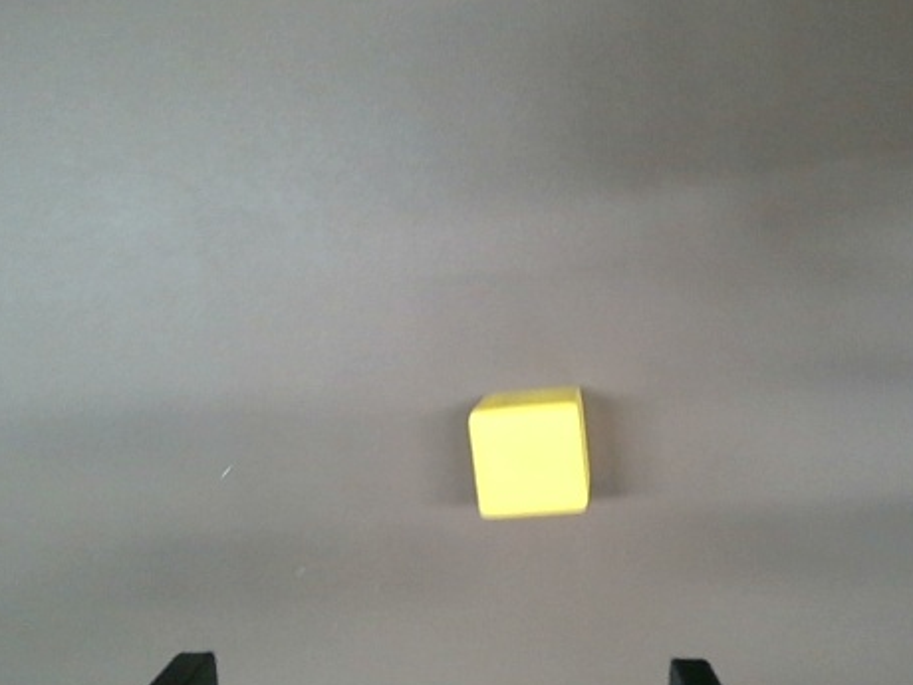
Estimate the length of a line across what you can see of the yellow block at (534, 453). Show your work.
True size ≈ 5.1 cm
Edge pixels: (473, 458), (586, 449)
Size in pixels = √((586 - 473)² + (458 - 449)²) = 113 px
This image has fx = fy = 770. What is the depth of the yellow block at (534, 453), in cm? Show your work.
Depth = focal length · true size / size in pixels = 770 · 5.1 / 113 = 34.8 cm
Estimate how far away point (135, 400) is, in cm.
42.2
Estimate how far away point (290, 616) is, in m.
0.43
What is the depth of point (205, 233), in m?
0.40
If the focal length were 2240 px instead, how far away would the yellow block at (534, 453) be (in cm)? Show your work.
Depth = focal length · true size / size in pixels = 2240 · 5.1 / 113 = 101.1 cm
